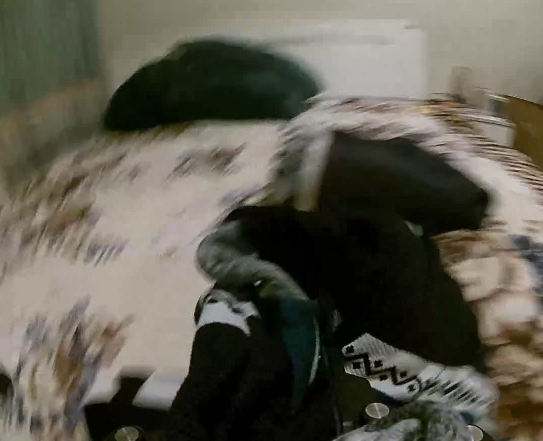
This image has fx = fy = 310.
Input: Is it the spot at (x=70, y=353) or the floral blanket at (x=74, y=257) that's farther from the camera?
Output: the floral blanket at (x=74, y=257)
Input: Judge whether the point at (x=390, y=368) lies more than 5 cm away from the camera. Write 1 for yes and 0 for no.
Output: 1
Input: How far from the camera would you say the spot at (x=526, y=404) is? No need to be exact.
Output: approximately 7 cm
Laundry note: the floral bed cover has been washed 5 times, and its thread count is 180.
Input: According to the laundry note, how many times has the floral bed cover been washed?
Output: The note says the floral bed cover has been washed 5 times.
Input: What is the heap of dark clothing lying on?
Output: A bed with a floral cover
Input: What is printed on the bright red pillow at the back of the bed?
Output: The big rounded pillow-like thing at the back is dark green rather than red, and no print can be made out on it.
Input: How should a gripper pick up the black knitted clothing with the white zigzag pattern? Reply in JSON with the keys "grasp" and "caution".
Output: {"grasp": "pinch a thick fold of the fabric and lift slowly", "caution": "avoid catching the bed cover or snagging the knit"}
